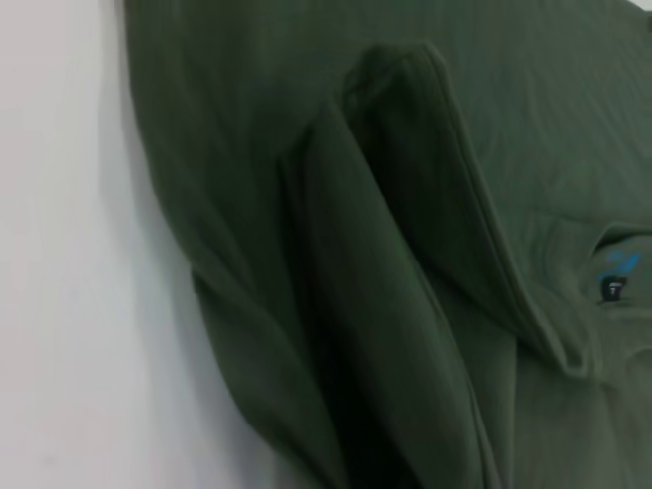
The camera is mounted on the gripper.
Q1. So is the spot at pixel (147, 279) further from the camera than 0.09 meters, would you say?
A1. Yes.

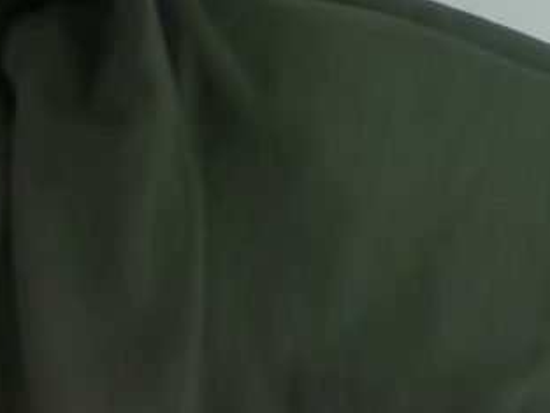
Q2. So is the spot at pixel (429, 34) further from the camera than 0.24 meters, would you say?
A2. Yes.

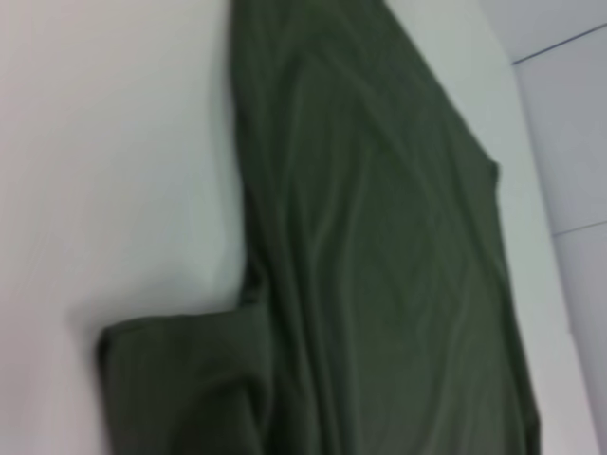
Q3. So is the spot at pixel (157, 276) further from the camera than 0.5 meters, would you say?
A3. No.

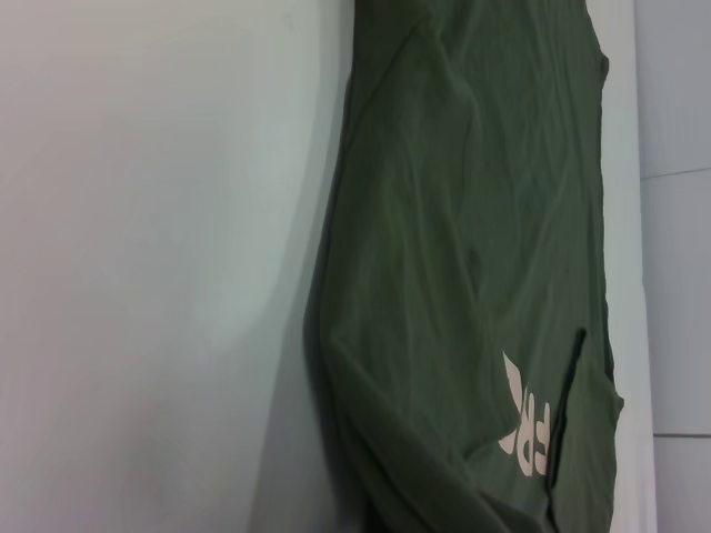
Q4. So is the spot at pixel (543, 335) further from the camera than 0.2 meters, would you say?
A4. Yes.

